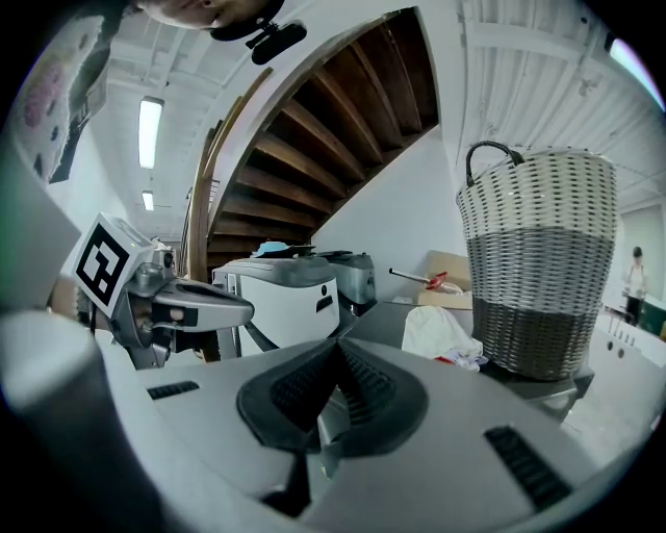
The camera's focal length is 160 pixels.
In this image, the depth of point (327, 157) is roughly 1.218 m.
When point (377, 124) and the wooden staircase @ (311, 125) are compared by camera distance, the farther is point (377, 124).
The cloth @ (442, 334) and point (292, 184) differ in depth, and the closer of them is the cloth @ (442, 334).
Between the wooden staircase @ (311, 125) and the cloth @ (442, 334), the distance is 1.315 m.
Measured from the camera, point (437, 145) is 1.320 m away.
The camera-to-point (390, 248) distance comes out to 1.661 m.
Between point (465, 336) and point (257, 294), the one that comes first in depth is point (465, 336).
